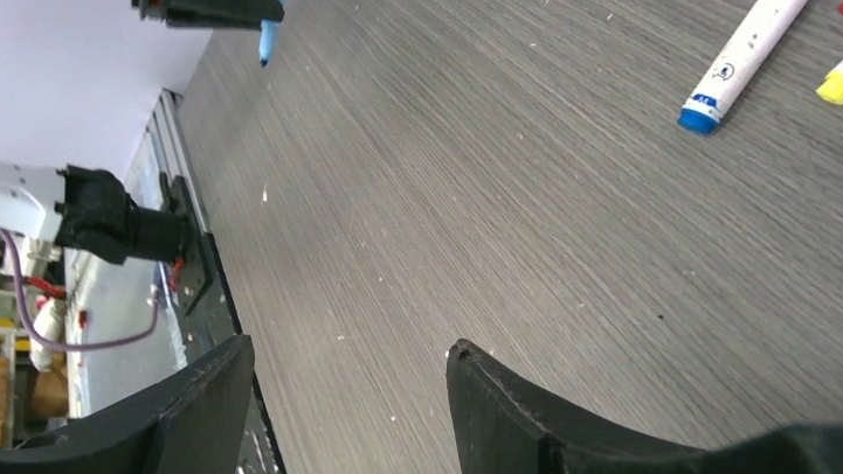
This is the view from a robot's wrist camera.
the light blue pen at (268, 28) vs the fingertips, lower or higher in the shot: Higher.
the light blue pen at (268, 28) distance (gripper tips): 32.4 centimeters.
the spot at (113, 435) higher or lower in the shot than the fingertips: Lower.
